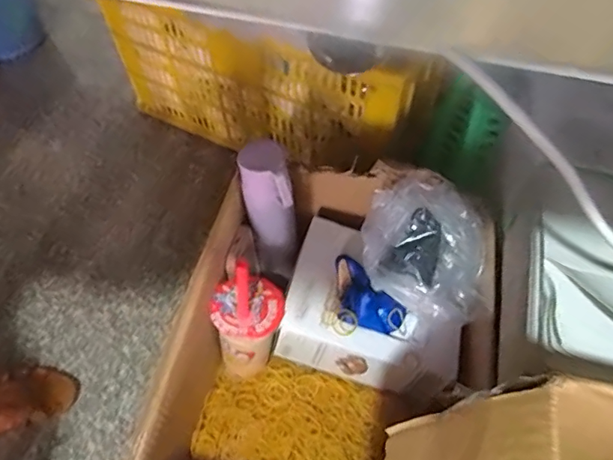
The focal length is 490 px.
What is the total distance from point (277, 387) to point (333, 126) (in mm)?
424

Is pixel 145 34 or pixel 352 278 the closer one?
pixel 352 278

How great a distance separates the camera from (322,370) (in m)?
0.646

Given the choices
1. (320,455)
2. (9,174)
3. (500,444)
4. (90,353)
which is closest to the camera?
(500,444)

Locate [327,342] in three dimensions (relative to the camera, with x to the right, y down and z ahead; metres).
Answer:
(0.026, 0.135, 0.592)

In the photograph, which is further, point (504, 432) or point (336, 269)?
point (336, 269)

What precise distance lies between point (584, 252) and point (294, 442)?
0.383m

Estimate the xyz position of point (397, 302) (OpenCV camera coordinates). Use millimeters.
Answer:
(116, 92, 623)

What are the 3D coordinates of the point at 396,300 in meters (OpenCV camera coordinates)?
(0.115, 0.089, 0.621)

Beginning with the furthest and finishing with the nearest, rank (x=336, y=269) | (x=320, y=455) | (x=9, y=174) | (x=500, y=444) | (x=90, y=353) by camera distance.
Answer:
1. (x=9, y=174)
2. (x=90, y=353)
3. (x=336, y=269)
4. (x=320, y=455)
5. (x=500, y=444)

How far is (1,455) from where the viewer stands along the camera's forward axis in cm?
66.4

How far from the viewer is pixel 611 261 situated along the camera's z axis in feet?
1.303

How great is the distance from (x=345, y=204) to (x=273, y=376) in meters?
0.253

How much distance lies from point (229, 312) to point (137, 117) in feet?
2.010

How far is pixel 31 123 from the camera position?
1028 millimetres

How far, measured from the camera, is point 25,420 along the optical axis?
0.671 m

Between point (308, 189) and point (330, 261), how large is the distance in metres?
0.104

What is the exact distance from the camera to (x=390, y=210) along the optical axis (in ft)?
1.997

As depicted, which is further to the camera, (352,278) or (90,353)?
(90,353)

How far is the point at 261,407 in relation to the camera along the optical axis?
24.09 inches

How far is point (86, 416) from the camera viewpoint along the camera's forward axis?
0.694 m

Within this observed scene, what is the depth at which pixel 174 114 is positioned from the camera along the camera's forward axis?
100.4 centimetres
